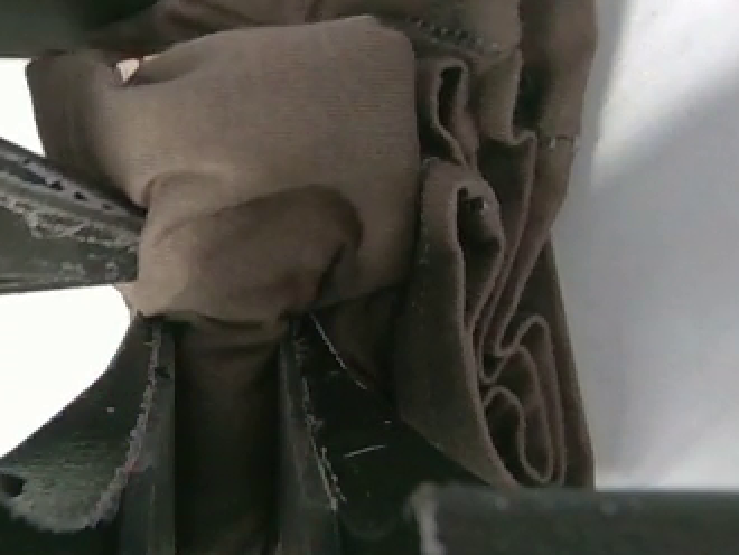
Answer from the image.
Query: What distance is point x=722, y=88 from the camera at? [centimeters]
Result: about 12.8 centimeters
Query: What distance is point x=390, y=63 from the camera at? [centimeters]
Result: about 12.0 centimeters
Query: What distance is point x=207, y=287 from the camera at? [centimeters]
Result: about 11.8 centimeters
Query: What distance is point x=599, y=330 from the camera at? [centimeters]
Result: about 14.6 centimeters
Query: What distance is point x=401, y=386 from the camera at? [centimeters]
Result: about 13.8 centimeters
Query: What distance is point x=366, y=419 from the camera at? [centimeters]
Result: about 9.1 centimeters
